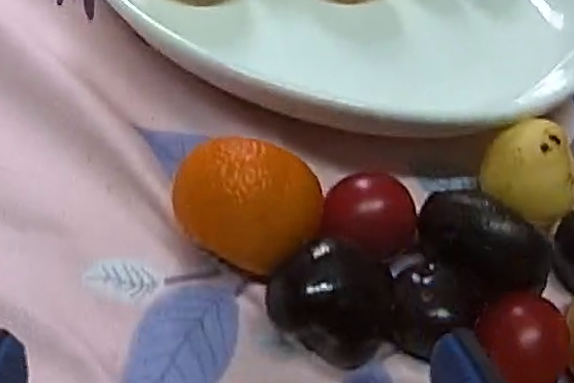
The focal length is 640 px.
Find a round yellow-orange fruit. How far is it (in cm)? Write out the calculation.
Pixel: (246, 198)
Edge pixels: (182, 162), (311, 238)
Size in pixels = √((311 − 182)² + (238 − 162)²) = 150 px
Actual size ≈ 4.3 cm
Depth = focal length × actual size ÷ size in pixels = 640 × 4.3 ÷ 150 = 18.3 cm
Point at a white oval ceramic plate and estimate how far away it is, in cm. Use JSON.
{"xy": [413, 58], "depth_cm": 27.2}
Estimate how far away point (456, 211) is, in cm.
18.4
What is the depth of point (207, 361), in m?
0.18
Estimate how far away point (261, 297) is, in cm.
19.2
